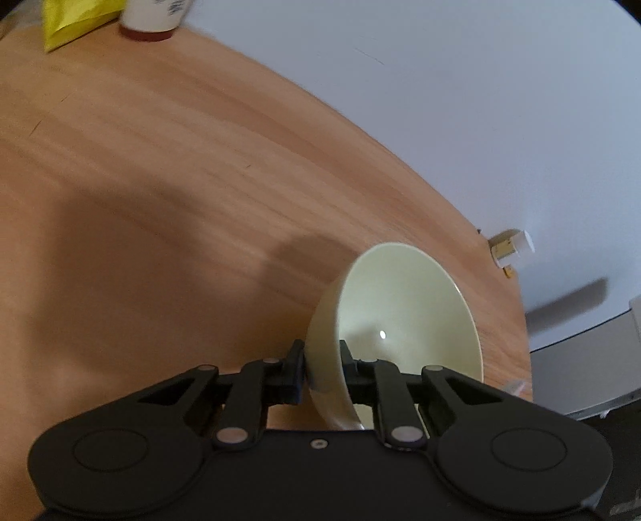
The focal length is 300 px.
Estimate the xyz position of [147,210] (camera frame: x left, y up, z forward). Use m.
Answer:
(0.088, 0.032, 0.132)

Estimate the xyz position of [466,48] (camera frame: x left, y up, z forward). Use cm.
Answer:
(-16.5, 25.8, 24.2)

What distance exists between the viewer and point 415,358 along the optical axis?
0.199 meters

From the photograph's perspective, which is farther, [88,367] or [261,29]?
[261,29]

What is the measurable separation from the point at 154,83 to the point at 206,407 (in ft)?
0.701

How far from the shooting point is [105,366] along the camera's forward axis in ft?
0.315

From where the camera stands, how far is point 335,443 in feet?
0.189

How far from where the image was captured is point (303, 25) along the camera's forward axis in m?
0.241

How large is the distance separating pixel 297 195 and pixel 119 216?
0.122 meters

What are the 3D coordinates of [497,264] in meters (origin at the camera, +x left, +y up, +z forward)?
(-0.307, 0.019, 0.468)

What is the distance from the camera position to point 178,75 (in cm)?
17.8

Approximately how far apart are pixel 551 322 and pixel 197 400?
2.732ft

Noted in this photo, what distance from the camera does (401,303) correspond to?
19.7 cm

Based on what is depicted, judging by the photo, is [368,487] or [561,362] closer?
[368,487]

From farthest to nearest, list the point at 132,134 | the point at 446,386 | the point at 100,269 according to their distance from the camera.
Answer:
1. the point at 132,134
2. the point at 100,269
3. the point at 446,386

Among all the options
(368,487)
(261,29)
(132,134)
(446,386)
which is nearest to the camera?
(368,487)

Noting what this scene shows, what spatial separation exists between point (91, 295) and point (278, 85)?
0.858 feet

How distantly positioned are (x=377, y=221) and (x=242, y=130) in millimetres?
138

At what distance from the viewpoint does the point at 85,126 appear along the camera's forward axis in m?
0.118

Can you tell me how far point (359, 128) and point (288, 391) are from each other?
33.5cm

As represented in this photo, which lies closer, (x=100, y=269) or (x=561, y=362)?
(x=100, y=269)

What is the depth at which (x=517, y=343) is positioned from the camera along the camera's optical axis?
39.5 centimetres

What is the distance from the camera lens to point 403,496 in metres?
0.042
